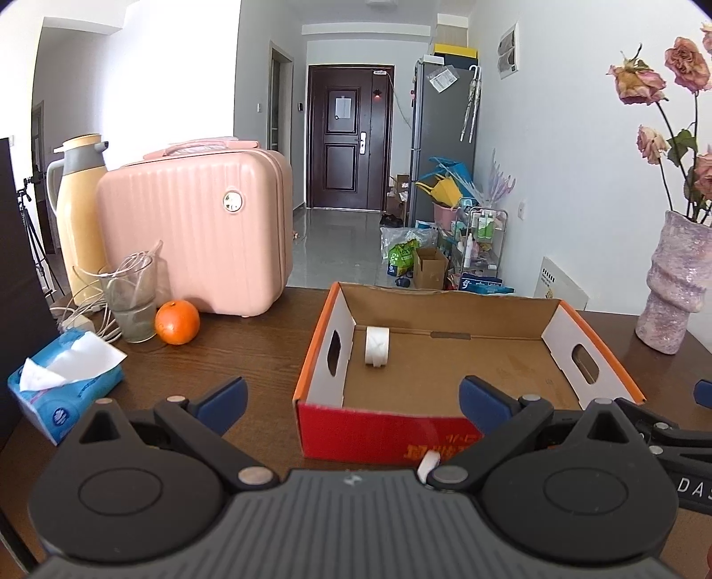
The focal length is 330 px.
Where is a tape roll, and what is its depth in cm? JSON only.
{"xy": [377, 336], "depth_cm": 37.6}
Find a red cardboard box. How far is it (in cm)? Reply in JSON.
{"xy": [550, 336], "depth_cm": 42.4}
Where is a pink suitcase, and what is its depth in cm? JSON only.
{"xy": [216, 200], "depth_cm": 38.6}
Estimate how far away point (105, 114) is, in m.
2.216
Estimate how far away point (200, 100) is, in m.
2.185
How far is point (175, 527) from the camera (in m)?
0.040
